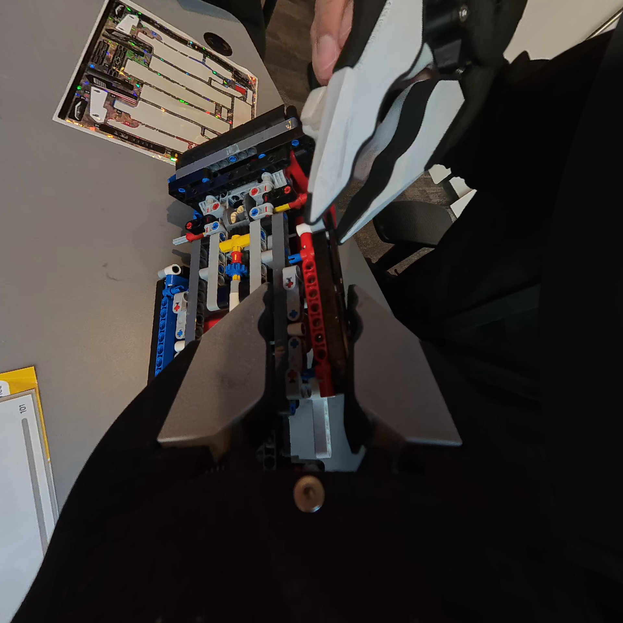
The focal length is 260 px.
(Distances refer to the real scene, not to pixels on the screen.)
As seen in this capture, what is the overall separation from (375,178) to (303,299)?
79 mm

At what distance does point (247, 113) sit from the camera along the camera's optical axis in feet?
1.05

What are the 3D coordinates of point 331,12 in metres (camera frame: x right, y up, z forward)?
(0.010, 0.145, 0.126)

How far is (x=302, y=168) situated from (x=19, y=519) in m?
0.26

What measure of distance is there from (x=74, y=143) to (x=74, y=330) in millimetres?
153

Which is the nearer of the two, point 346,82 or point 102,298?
point 346,82

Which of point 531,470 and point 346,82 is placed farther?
point 531,470

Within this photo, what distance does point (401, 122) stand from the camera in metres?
0.14

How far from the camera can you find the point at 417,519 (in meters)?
0.05

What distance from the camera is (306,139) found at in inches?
6.54

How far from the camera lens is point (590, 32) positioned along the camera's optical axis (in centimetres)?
143.8

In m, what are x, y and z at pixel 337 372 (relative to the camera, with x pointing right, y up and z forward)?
(0.013, -0.029, 0.124)

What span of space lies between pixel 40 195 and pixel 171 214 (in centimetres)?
8.1

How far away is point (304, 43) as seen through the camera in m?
1.85

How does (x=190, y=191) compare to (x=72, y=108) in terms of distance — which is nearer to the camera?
(x=190, y=191)

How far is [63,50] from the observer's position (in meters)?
0.23

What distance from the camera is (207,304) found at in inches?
6.53
